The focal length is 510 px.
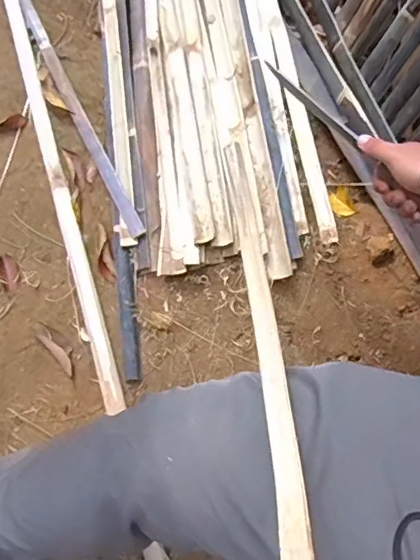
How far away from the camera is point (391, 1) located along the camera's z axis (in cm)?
92.9

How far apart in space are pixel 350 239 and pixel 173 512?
0.62 metres

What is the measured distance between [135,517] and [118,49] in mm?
967

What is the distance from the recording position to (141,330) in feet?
2.96

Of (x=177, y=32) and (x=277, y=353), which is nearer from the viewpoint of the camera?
(x=277, y=353)

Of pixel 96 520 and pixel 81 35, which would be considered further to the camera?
pixel 81 35

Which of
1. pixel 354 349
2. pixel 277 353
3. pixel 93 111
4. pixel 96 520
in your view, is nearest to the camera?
pixel 277 353

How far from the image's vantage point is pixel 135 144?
1028 mm

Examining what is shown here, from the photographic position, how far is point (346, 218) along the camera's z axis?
0.94m

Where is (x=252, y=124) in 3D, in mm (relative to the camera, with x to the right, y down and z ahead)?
(85, -308, 1009)

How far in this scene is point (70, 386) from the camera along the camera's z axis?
87.7 centimetres

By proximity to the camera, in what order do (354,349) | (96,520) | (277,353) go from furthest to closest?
1. (354,349)
2. (96,520)
3. (277,353)

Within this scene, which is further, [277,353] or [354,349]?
[354,349]

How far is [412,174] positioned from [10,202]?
2.455ft

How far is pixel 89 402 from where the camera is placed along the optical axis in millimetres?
866

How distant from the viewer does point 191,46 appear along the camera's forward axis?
1.10 m

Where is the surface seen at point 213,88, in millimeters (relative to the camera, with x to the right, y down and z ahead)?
(7, -396, 1057)

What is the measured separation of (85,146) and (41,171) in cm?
10.0

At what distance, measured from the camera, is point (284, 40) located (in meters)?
1.08

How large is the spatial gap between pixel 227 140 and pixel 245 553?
0.76 m

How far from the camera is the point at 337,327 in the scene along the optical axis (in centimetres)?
87.4

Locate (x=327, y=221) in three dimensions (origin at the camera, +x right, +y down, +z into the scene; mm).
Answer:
(218, -108, 934)

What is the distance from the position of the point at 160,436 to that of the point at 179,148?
2.205ft
